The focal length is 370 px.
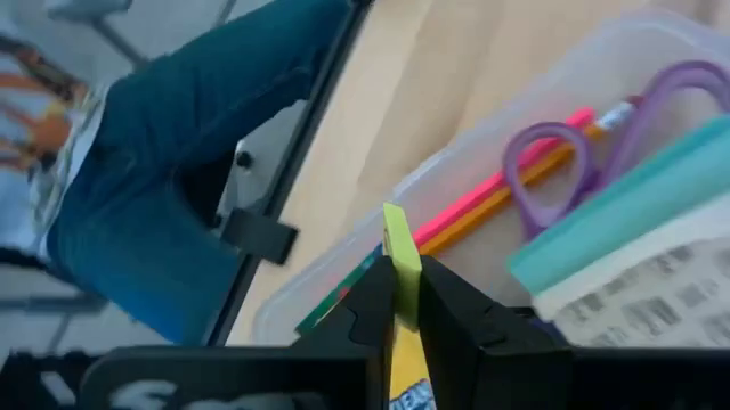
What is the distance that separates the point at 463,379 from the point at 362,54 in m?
0.22

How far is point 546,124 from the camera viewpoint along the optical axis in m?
0.15

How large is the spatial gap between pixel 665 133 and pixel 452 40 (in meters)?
0.12

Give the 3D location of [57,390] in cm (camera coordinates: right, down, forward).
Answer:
(-26.2, 15.6, 31.0)

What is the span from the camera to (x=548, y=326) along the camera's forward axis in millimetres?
136

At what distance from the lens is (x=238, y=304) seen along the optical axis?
22.7 centimetres

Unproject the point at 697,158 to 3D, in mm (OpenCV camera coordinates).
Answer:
(96, -14, 106)

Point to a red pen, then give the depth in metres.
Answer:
(462, 207), 0.173 metres

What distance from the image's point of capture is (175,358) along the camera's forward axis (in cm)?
3.5

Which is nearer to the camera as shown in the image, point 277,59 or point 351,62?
point 351,62

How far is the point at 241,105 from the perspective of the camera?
59.6cm

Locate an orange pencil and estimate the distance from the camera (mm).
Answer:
[487, 208], 170 mm

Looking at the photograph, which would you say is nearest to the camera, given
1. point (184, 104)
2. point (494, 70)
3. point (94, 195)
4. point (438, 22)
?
point (494, 70)

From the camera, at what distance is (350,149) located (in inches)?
8.81

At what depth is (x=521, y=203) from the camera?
15.0 centimetres

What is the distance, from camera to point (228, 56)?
584 mm

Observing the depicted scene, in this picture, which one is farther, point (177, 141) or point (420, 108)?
point (177, 141)

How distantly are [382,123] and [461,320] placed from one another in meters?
0.17

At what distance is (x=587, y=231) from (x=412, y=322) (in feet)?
0.22
